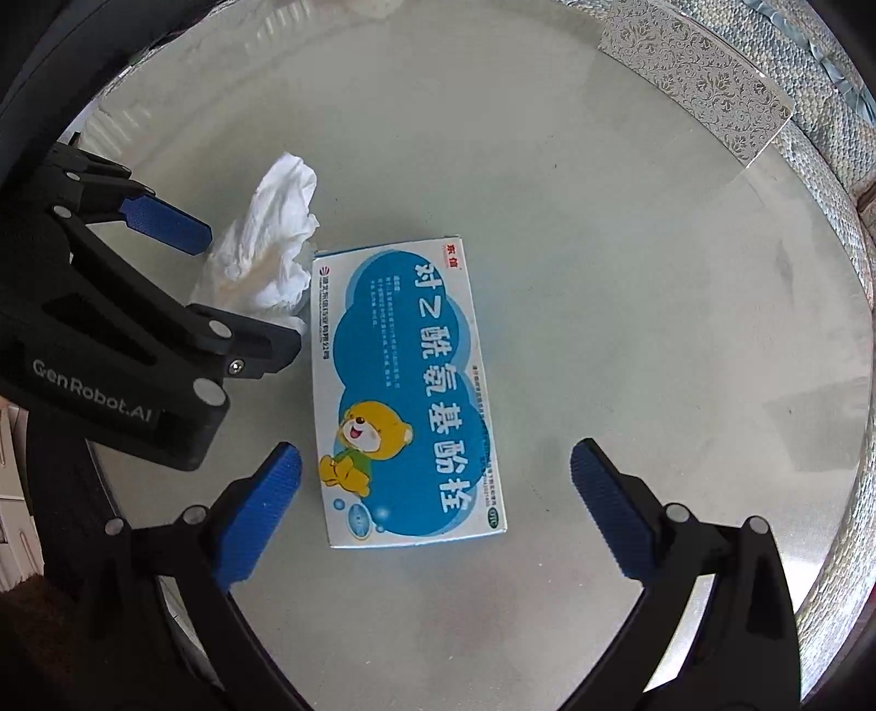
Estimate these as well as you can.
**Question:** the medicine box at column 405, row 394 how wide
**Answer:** Around 5.9cm.

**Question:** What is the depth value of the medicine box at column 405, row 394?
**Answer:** Around 10.9cm.

